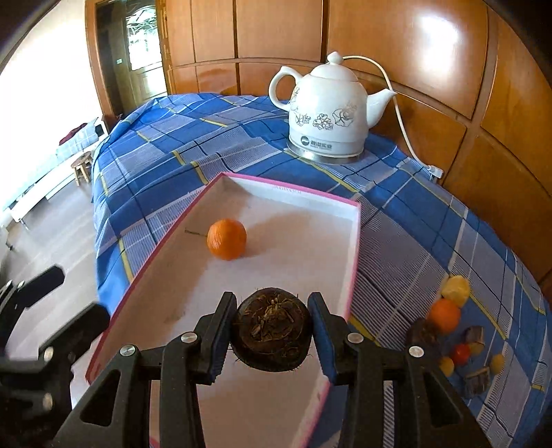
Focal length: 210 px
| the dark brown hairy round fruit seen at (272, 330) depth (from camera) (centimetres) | 9.8 |
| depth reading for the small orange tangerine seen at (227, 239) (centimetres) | 19.5 |
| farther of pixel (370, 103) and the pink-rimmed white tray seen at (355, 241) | pixel (370, 103) |
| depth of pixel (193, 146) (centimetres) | 36.9 |
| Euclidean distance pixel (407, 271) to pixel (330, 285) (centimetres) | 10.6 |
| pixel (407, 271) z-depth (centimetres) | 21.4 |
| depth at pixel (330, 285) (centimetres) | 20.0 |
